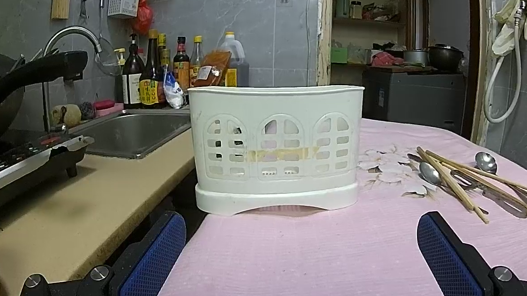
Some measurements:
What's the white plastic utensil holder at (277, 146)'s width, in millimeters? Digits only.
116
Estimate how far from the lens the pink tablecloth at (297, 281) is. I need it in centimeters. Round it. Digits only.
18
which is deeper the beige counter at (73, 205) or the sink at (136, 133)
sink
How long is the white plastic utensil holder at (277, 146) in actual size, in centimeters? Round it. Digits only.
17
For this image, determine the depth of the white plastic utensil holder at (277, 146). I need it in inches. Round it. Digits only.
10
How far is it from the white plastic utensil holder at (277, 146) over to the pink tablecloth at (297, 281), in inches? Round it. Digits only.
5
